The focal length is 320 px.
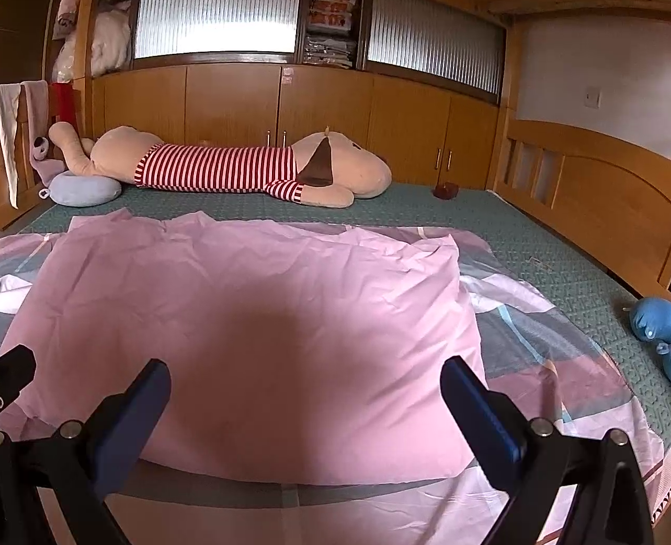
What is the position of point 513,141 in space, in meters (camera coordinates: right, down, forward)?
(0.879, -0.625, 1.301)

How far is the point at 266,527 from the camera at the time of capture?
20.6cm

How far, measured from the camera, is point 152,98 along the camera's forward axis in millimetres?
1001

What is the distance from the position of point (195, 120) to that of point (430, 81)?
103.5cm

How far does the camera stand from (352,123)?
48.58 inches

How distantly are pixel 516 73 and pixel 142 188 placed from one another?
1.719 m

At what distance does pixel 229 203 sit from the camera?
3.001 ft

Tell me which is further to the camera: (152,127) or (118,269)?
(152,127)

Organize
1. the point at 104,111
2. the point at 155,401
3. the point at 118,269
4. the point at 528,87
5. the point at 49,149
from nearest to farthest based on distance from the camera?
the point at 155,401, the point at 118,269, the point at 49,149, the point at 104,111, the point at 528,87

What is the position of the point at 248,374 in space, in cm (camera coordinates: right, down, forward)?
(-6.7, 8.0, 23.5)

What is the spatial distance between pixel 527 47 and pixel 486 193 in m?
0.798

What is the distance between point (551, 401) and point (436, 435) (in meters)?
0.251

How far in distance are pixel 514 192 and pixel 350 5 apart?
3.904ft

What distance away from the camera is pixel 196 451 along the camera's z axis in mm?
202

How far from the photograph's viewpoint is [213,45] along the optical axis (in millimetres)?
1009

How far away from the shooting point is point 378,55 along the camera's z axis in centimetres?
113.6

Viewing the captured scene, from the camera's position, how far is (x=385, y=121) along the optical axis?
4.111 ft

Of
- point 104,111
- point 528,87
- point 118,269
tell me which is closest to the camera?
point 118,269

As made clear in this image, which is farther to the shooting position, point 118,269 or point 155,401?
point 118,269

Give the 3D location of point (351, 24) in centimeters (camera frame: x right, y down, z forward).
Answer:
(10.7, -118.5, 120.7)

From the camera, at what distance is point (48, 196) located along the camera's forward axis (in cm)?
71.4

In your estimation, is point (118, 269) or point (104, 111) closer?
point (118, 269)

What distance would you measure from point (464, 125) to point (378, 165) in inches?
25.42
